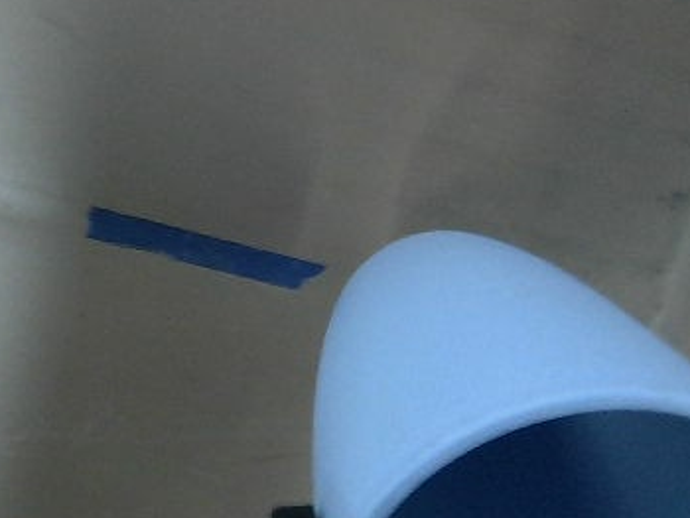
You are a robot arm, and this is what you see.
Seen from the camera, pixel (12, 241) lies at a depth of two hundred seventy-one millimetres.
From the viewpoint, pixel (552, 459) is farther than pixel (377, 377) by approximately forty-six millimetres.
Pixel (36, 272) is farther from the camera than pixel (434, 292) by seventy-nine millimetres.
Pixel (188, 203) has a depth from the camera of two hundred seventy-four millimetres.
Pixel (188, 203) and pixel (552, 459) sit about one hundred twenty-seven millimetres from each other.
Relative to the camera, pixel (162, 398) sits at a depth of two hundred eighty-nine millimetres.
